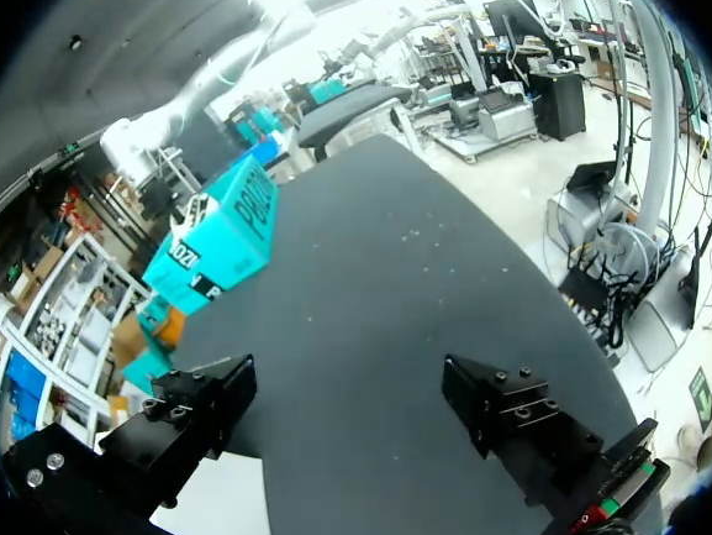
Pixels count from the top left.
The distance between the lens and point (317, 94) is 239.2 cm.
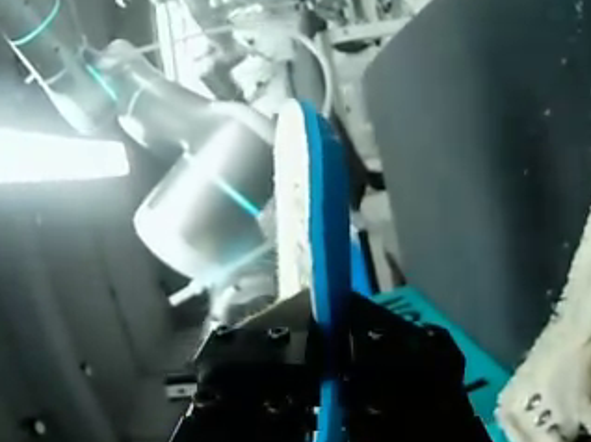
The distance between the lens and point (140, 383) is 405.4 cm.
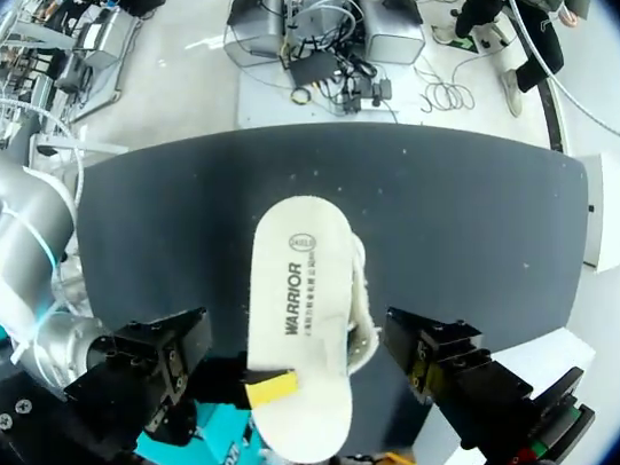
The distance between the lens and point (383, 136) is 29.4 cm.
